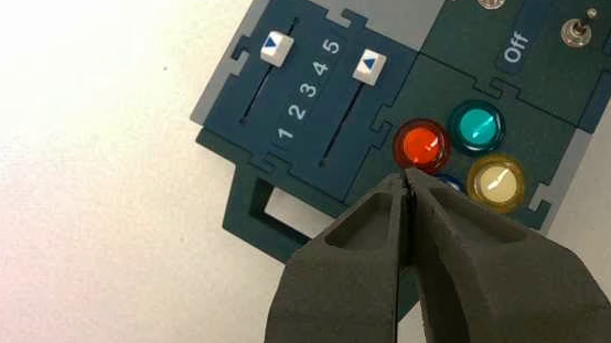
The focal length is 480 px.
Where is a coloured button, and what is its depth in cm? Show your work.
Position in the image: (476, 127)
Opposite edges: (475, 100), (475, 157)
Size in the image = 157 - 100 = 57 px
True size ≈ 3.2 cm
Distance from the camera = focal length · true size / size in the image = 480 · 3.2 / 57 = 26.9 cm
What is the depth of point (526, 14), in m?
0.283
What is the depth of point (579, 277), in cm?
7.5
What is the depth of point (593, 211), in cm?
34.5
